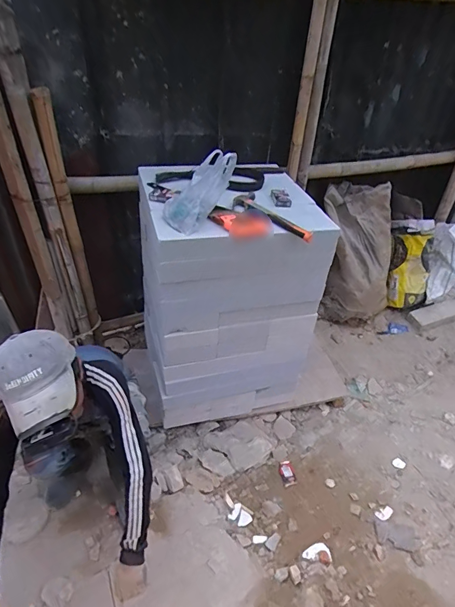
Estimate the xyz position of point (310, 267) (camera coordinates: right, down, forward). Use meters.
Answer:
(0.305, -0.130, 1.450)

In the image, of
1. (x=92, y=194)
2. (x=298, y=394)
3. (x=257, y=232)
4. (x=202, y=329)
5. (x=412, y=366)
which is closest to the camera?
(x=257, y=232)

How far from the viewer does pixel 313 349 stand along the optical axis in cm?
221.7

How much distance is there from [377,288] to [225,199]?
1.35 meters

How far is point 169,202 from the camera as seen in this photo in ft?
4.37

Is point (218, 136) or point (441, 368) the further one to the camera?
point (441, 368)

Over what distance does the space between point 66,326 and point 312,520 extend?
1.37 metres

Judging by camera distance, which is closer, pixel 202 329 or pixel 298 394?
pixel 202 329

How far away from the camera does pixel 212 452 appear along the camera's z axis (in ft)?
5.68

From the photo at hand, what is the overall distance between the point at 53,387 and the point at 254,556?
1.02m

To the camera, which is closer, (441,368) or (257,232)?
(257,232)

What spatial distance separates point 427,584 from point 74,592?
1.22 metres

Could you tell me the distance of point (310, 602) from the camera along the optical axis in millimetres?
1326

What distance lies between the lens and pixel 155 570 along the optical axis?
136.1 cm

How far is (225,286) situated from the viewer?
138.5cm

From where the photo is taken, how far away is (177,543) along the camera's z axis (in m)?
1.44

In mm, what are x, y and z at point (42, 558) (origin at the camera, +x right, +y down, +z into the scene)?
(-643, 885, 1375)

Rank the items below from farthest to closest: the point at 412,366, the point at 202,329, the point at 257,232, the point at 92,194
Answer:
the point at 412,366 > the point at 92,194 > the point at 202,329 > the point at 257,232

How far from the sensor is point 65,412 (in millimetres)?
853

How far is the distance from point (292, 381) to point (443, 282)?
4.852 feet

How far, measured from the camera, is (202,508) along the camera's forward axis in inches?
60.72

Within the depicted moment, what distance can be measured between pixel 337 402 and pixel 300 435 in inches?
11.22

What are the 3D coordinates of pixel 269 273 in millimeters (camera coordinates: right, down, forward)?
(148, -108, 1406)
